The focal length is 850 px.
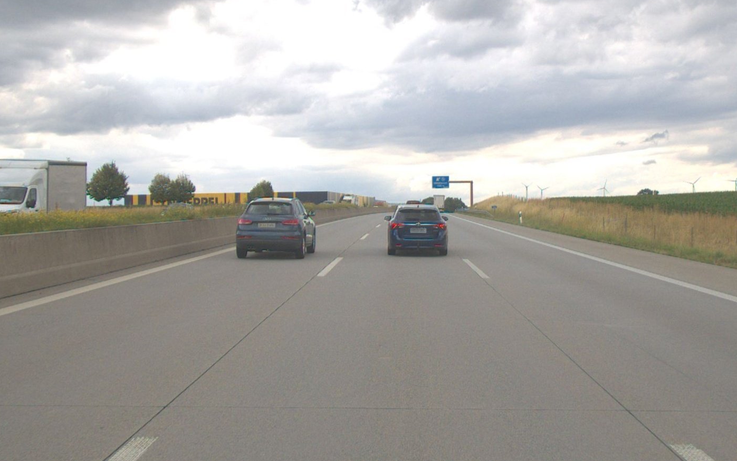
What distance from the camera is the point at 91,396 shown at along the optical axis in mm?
6847

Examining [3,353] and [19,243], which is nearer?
[3,353]

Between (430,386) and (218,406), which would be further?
(430,386)

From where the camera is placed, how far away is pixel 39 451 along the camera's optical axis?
17.6 ft

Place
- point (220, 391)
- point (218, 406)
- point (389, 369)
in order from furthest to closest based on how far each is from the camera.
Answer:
point (389, 369) → point (220, 391) → point (218, 406)

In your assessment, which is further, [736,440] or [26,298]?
[26,298]

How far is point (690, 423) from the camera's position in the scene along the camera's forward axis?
5890 millimetres

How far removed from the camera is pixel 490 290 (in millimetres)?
14915

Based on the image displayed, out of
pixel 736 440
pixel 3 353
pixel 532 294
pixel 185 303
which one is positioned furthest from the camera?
pixel 532 294

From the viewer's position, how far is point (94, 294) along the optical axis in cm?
1408

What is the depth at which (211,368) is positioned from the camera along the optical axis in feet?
26.1

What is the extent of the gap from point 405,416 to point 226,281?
10735mm

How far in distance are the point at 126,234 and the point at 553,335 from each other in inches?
492

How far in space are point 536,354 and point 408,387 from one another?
200cm

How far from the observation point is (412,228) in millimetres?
22736

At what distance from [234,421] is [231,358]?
2.37 meters

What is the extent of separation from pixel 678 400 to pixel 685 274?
1259 centimetres

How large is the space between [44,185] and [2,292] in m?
26.1

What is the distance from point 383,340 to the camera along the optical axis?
373 inches

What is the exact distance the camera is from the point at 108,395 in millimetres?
6875

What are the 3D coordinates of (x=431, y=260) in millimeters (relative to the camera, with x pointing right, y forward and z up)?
(1671, 22690, -748)

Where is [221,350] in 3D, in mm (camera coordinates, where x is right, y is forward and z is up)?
(-1508, 8932, -1174)

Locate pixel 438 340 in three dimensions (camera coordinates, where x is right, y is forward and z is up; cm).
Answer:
(78, 947, -117)
